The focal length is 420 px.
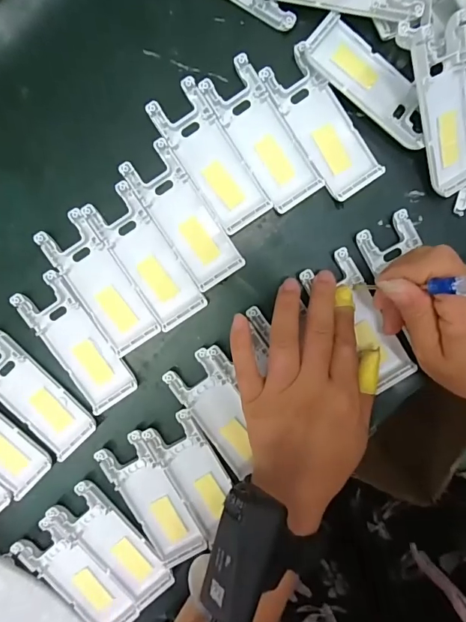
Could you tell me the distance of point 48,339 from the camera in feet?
1.014

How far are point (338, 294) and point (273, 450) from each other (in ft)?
0.389

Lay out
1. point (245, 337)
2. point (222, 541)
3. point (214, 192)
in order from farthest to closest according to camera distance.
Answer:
point (214, 192) > point (245, 337) > point (222, 541)

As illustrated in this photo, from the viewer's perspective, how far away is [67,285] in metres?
0.304

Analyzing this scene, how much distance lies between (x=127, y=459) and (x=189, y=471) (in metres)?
0.049

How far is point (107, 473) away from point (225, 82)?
11.83 inches

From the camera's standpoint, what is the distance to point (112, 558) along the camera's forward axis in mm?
327

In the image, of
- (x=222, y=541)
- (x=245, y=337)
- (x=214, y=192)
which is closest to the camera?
(x=222, y=541)

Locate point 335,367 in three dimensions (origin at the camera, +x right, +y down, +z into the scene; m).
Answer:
(0.068, 0.037, 0.275)

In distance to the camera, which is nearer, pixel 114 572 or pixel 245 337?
pixel 245 337

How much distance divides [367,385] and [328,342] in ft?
0.151

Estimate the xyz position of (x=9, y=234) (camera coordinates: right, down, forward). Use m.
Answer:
(-0.164, -0.056, 0.305)

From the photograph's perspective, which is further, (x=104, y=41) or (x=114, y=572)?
(x=114, y=572)

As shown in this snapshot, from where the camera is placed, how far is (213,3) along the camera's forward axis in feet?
0.953

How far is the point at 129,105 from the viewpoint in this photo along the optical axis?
0.968 ft

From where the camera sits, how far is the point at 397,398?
31.7cm

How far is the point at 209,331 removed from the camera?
1.054 ft

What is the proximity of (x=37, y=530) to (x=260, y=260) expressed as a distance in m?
0.265

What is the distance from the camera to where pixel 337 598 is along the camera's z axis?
1.674ft

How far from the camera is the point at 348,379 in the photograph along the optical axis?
0.272 metres

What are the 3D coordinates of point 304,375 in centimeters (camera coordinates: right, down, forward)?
(4.7, 4.2, 27.2)

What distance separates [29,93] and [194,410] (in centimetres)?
25.8

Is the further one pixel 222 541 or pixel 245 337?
pixel 245 337
